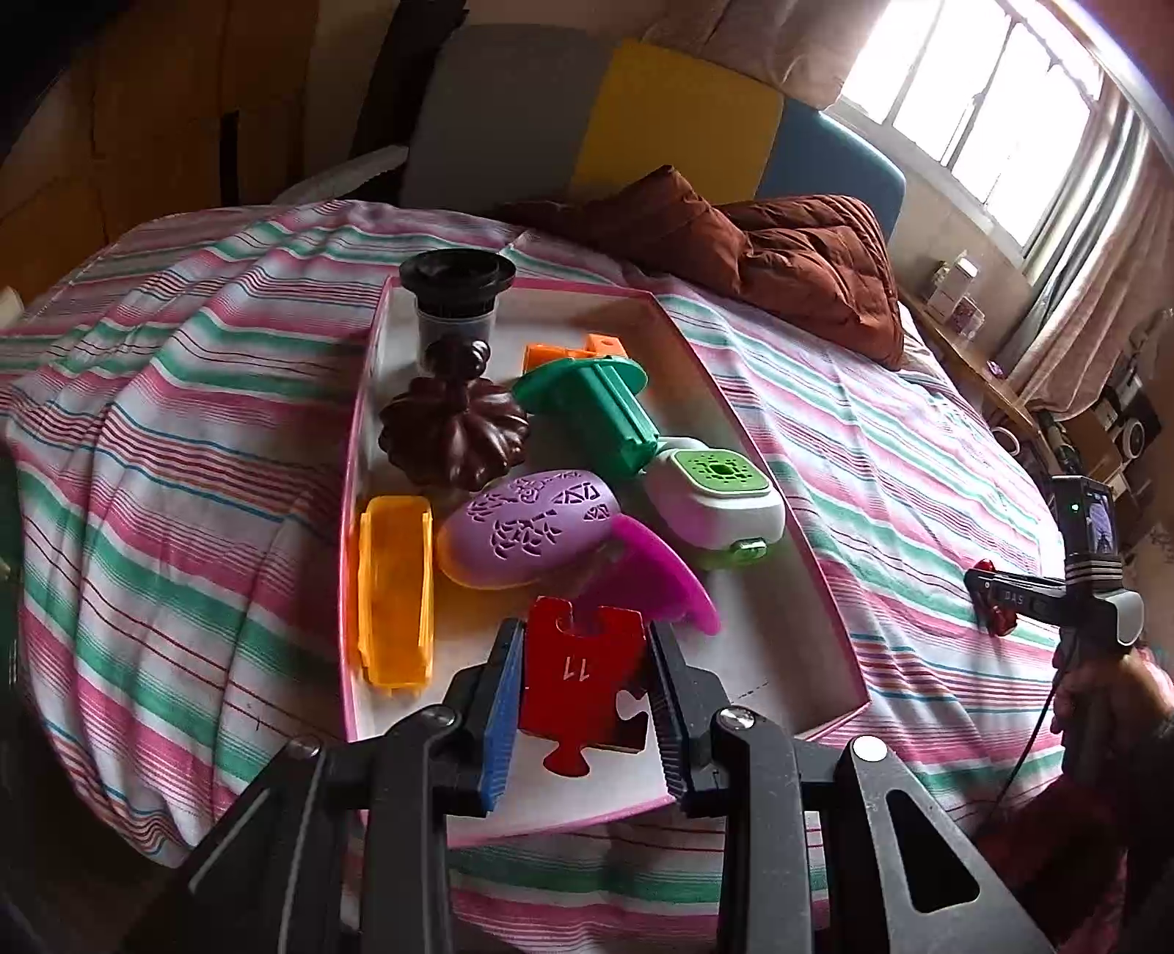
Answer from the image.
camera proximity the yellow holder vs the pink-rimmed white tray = yellow holder
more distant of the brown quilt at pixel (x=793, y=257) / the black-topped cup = brown quilt
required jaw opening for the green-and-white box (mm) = 64
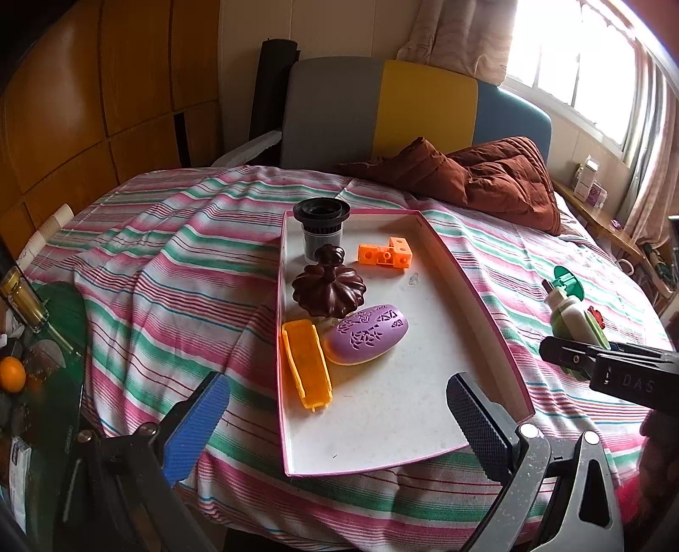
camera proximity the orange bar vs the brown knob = orange bar
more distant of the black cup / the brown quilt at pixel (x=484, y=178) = brown quilt
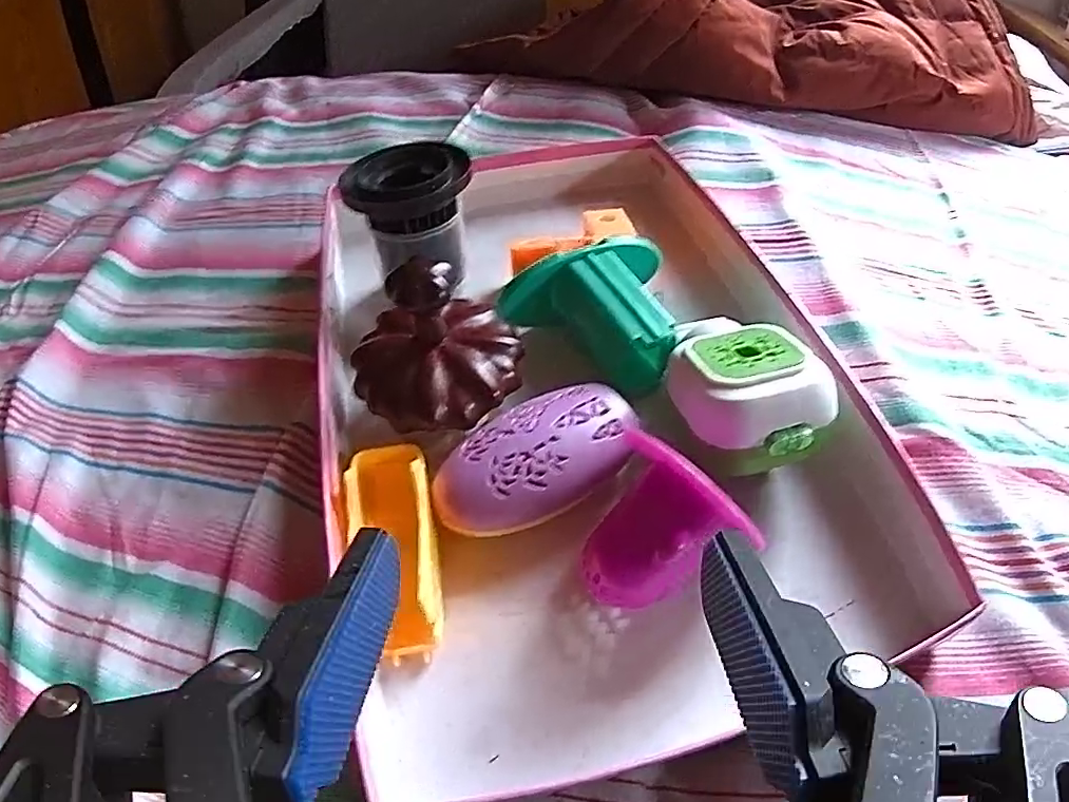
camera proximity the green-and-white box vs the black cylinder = green-and-white box
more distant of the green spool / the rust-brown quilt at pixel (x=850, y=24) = rust-brown quilt
